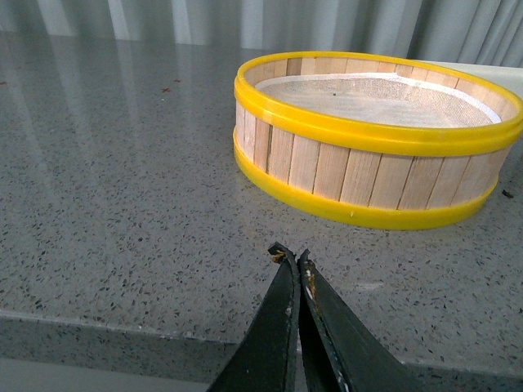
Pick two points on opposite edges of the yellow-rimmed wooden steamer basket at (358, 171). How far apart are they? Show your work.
True size: about 18.2 cm
Opposite edges: (236, 121), (503, 159)
Size in the image = sqrt((503 - 236)^2 + (159 - 121)^2) = 270 px
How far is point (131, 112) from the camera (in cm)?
36.1
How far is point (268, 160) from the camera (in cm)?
22.5
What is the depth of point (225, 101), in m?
0.405
